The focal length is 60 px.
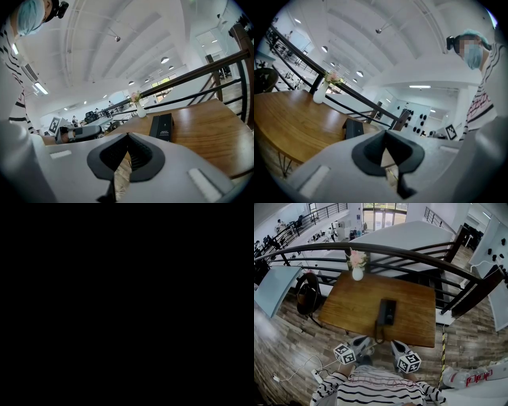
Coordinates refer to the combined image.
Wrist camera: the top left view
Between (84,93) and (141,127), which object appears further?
(84,93)

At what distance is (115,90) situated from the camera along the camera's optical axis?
19.779ft

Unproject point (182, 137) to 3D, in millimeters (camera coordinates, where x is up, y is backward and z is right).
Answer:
(-196, -257, 307)

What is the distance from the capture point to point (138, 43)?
299.7 cm

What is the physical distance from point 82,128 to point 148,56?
5690mm

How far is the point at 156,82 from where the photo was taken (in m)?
6.308

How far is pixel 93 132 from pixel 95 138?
2.2 centimetres

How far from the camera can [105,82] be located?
5.703 metres

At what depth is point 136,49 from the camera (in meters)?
3.457

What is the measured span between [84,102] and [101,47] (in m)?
4.560

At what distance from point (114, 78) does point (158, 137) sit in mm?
6392

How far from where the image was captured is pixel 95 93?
5.400 m

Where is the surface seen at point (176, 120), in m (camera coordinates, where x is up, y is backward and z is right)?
(-0.153, -0.425, 0.400)

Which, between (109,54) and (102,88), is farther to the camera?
(102,88)

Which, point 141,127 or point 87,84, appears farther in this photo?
point 87,84

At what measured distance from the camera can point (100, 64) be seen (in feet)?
12.421

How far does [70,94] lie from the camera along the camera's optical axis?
4464 millimetres
